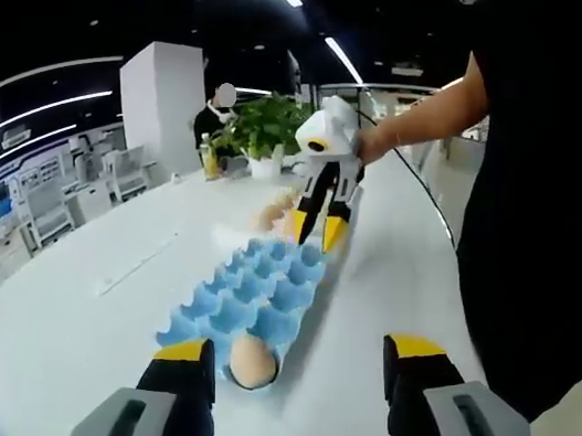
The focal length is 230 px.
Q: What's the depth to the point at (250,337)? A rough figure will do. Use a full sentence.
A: The depth of the point at (250,337) is 0.19 m.
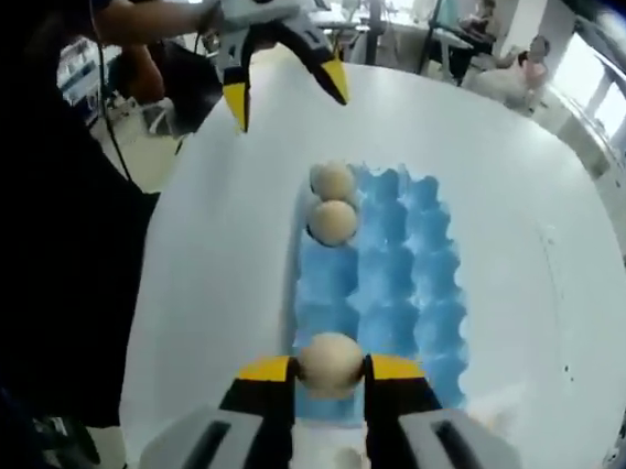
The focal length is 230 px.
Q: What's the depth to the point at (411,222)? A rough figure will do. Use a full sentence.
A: The depth of the point at (411,222) is 0.21 m.
